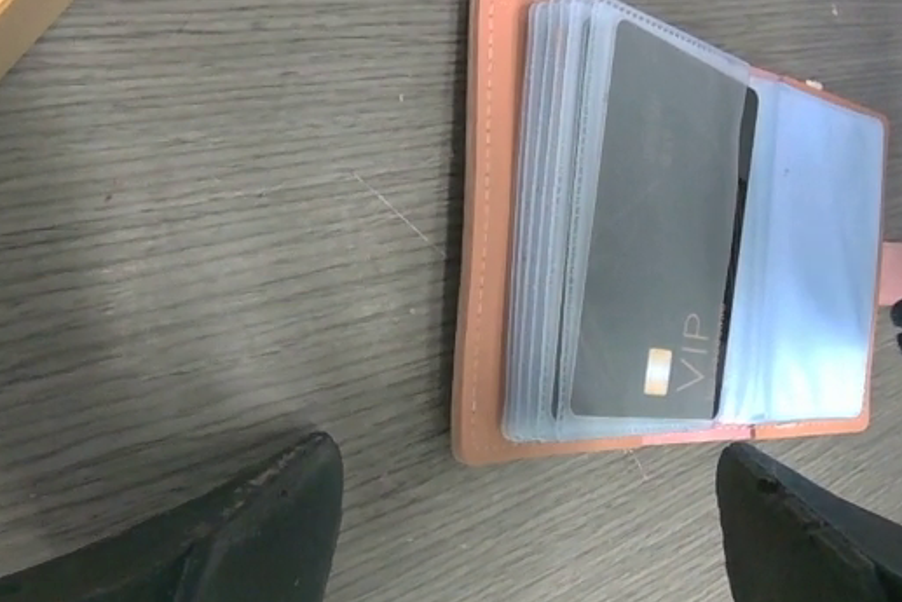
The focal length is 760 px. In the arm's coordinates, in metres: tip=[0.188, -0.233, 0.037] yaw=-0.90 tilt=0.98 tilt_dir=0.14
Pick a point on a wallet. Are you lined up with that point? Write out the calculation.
Wallet: at (684, 271)
Where the gripper would land if lowered straight down: (479, 442)
Gap right in the image: about 0.050 m
Gap up in the image: about 0.038 m
Image right, in the arm's axes = (cos(yaw), sin(yaw)) = (cos(-0.90), sin(-0.90)) = (0.622, -0.783)
Image up, in the arm's axes = (-sin(yaw), cos(yaw)) = (0.783, 0.622)
Move = gap right * image right + gap up * image up = 0.050 * (0.622, -0.783) + 0.038 * (0.783, 0.622) = (0.061, -0.016) m
Target = tip + move = (0.188, -0.233) + (0.061, -0.016) = (0.249, -0.249) m
Distance to move = sqrt(0.061^2 + (-0.016)^2) = 0.063 m
Lined up (within 0.02 m)? 0.063 >= 0.02, so no
